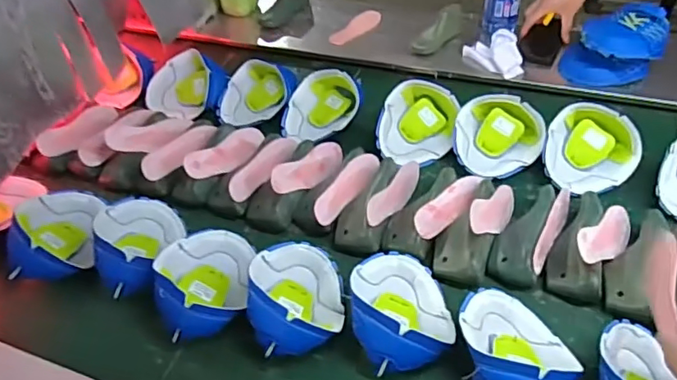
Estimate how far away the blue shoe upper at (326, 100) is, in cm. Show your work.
Edges: (287, 104), (360, 104)
Physical span ≈ 13.3 cm
Span in the image = 360 - 287 = 73 px
Focal length ≈ 540 px
Distance from the camera = focal length × physical span / span in the image = 540 × 13.3 / 73 = 98.4 cm
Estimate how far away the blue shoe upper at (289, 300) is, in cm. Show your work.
Edges: (295, 242), (295, 355)
Physical span ≈ 15.1 cm
Span in the image = 355 - 242 = 113 px
Distance from the camera = focal length × physical span / span in the image = 540 × 15.1 / 113 = 72.2 cm
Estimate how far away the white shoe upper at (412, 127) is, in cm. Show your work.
Edges: (421, 79), (421, 166)
Physical span ≈ 15.1 cm
Span in the image = 166 - 79 = 87 px
Distance from the camera = focal length × physical span / span in the image = 540 × 15.1 / 87 = 93.7 cm
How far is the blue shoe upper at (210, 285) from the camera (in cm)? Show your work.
Edges: (205, 229), (205, 337)
Physical span ≈ 14.8 cm
Span in the image = 337 - 229 = 108 px
Distance from the camera = focal length × physical span / span in the image = 540 × 14.8 / 108 = 74.0 cm
